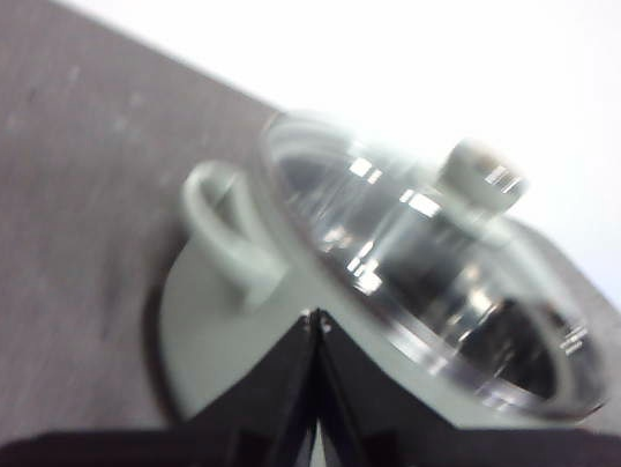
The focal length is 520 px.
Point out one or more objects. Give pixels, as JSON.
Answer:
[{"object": "lid", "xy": [434, 274]}]

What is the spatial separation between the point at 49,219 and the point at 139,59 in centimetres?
37.2

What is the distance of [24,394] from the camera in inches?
10.05

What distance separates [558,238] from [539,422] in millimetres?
1137

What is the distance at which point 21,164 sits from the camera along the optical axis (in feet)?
1.253

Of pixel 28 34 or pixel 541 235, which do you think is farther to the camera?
pixel 541 235

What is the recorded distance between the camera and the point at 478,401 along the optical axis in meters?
0.210

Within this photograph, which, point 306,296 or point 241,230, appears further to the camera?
point 241,230

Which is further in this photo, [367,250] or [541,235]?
[541,235]

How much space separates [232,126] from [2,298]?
414 millimetres

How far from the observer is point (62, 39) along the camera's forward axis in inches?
22.96

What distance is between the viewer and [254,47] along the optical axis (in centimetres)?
77.4

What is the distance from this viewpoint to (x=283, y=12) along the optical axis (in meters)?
0.750

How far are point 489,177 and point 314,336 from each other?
0.191 meters

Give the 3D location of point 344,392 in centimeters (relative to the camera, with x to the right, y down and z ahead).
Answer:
(0.6, 2.7, 9.0)

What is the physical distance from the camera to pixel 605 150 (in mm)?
1093

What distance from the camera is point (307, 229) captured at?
0.224m

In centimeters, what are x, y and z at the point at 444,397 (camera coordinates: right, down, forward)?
(5.3, 6.5, 21.0)
